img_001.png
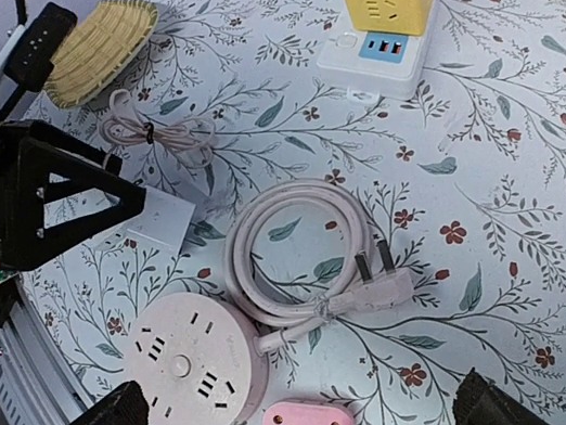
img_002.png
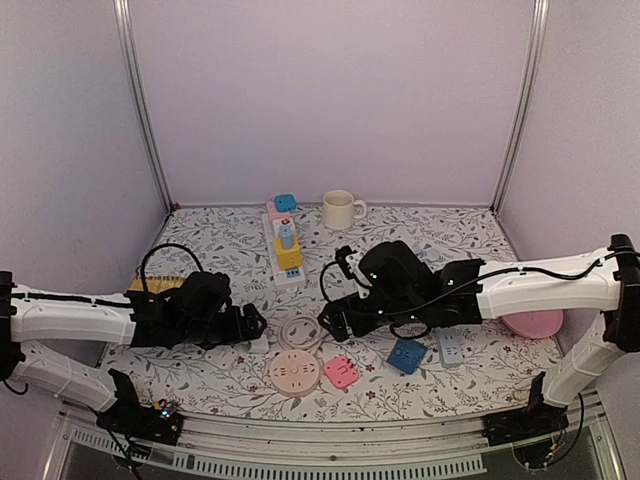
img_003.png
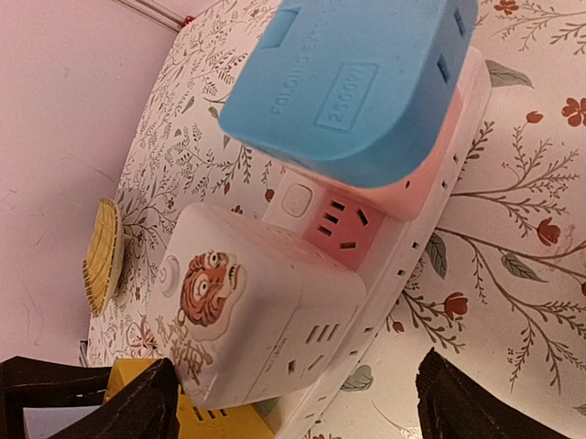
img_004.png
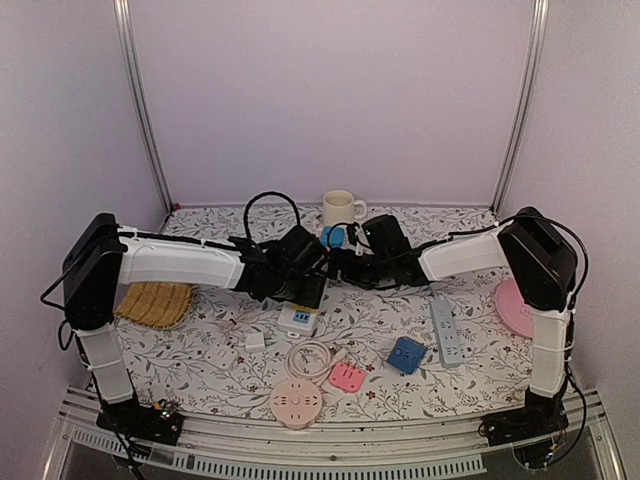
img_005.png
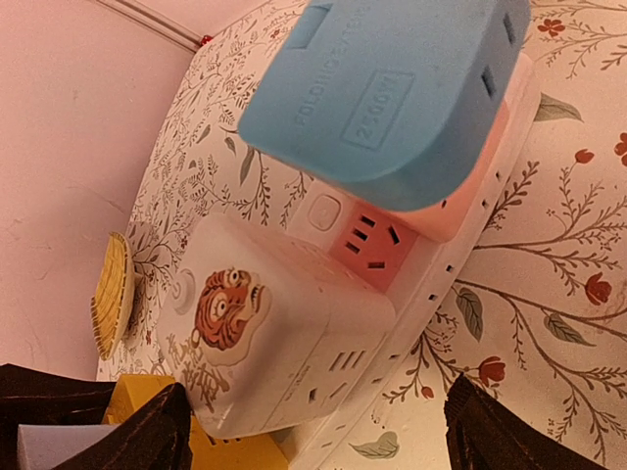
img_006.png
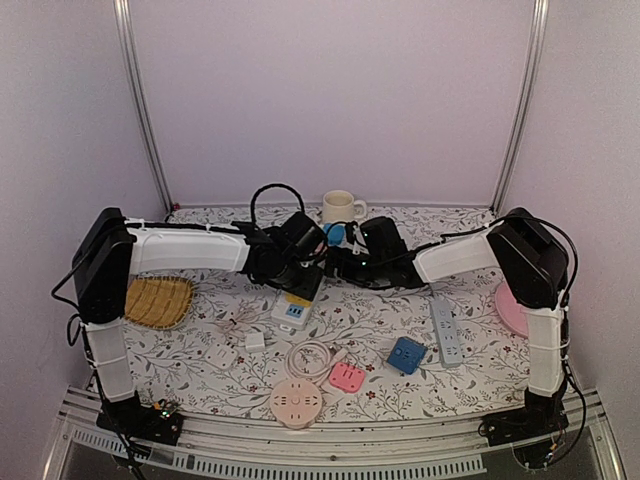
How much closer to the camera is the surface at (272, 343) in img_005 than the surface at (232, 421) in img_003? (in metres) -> 0.039
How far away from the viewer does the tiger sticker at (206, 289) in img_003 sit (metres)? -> 0.088
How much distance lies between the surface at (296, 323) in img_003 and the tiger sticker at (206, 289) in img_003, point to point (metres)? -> 0.028
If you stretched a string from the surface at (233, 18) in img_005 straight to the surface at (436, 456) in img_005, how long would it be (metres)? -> 0.611
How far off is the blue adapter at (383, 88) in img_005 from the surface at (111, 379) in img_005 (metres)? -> 0.558
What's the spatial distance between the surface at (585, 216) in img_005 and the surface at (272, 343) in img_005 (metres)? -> 0.124
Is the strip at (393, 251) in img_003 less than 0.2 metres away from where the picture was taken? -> yes
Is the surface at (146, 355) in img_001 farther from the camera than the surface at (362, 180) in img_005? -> yes
